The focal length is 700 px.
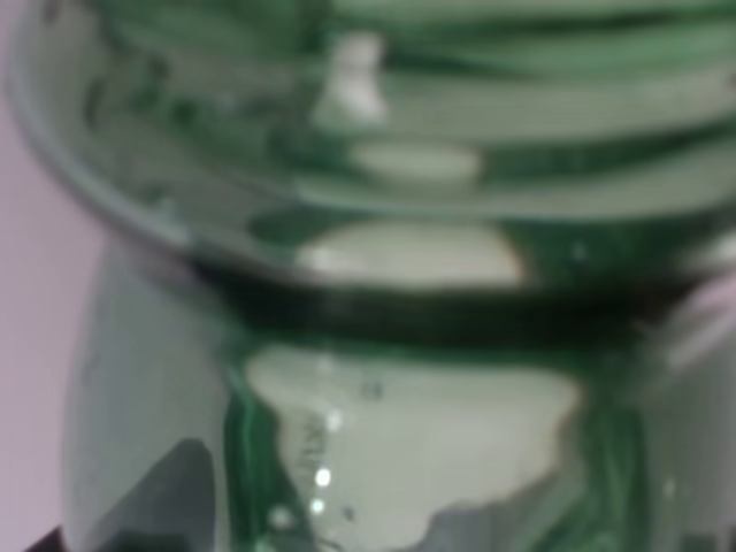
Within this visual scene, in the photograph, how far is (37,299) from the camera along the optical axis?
278 mm

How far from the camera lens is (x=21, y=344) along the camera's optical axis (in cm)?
27.4

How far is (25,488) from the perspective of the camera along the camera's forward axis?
264 millimetres

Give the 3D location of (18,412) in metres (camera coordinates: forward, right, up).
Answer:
(0.268, -0.132, -0.053)

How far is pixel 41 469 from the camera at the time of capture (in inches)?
10.45

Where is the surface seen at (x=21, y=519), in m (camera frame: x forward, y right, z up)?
(0.262, -0.128, -0.092)

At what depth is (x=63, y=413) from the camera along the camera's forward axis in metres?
0.272

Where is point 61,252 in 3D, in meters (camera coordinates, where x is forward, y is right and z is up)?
(0.285, -0.123, 0.008)

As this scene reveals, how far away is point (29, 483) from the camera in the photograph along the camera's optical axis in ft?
0.867

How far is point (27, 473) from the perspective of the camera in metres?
0.265

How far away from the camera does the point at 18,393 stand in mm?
270

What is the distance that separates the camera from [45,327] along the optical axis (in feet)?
0.908
